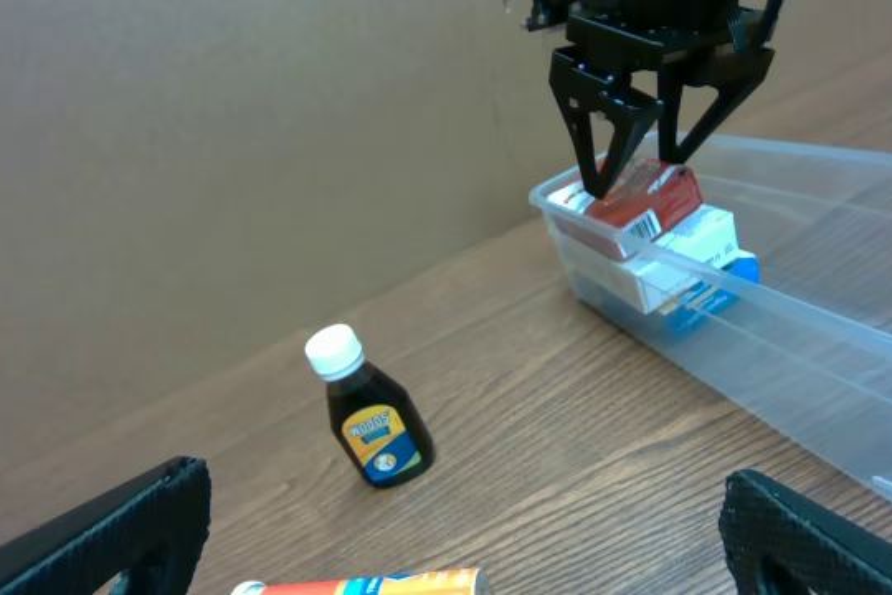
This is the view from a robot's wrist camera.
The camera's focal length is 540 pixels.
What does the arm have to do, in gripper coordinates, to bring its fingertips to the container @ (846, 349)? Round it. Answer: 15 centimeters right, 4 centimeters down, 11 centimeters forward
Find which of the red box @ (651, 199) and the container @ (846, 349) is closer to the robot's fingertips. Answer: The container
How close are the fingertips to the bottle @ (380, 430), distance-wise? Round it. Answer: Approx. 24 centimeters
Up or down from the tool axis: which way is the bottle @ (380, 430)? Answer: Down
